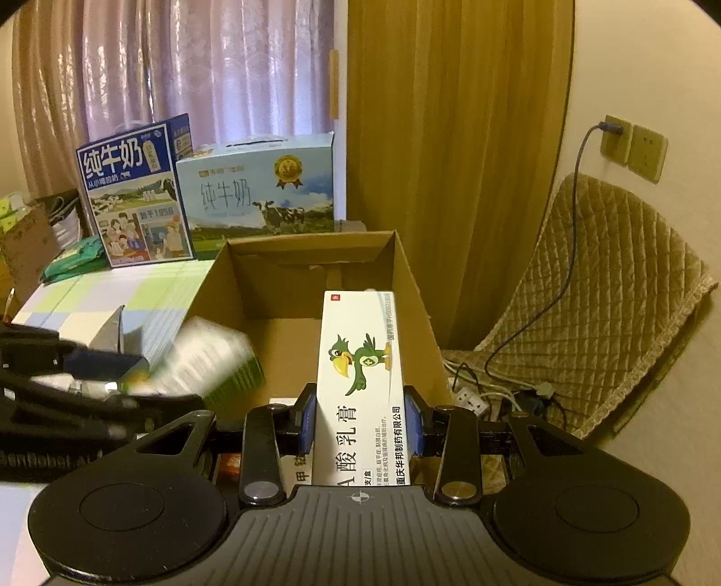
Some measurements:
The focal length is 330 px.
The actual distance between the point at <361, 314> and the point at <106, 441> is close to 12 cm.
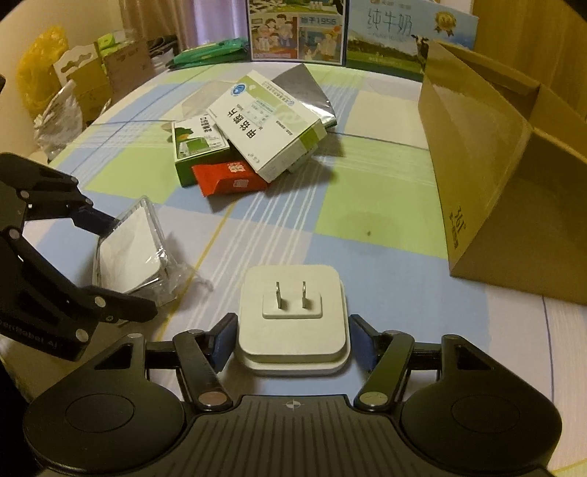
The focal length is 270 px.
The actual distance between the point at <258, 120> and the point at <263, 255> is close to 13 cm.
